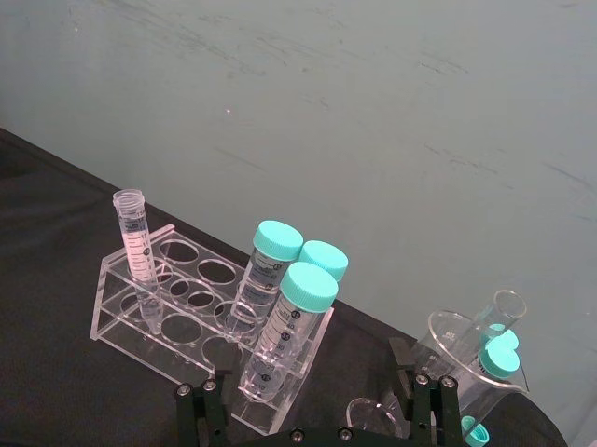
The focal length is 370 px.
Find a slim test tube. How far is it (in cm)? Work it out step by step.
Location: (139, 257)
Edges: (128, 264), (152, 258)
Size in the image = sqrt((152 - 128)**2 + (264 - 258)**2) = 25 px
Actual size ~ 1.6 cm
Distance = focal length * actual size / size in the image = 370 * 1.6 / 25 = 23.7 cm
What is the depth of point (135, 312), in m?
0.30
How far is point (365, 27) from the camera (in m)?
0.62
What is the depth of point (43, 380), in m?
0.25
